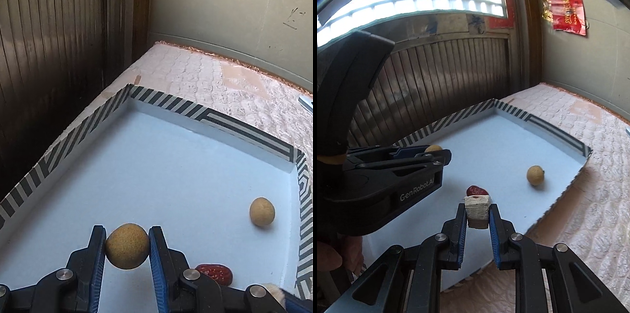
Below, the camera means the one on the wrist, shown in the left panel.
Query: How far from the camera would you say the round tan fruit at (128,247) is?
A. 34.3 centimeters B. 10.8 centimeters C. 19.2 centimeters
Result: B
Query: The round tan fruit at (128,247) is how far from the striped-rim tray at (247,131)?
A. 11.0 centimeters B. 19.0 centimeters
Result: B
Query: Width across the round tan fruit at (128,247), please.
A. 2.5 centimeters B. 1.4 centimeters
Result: A
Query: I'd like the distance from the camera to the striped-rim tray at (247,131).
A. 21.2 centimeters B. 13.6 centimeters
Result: A
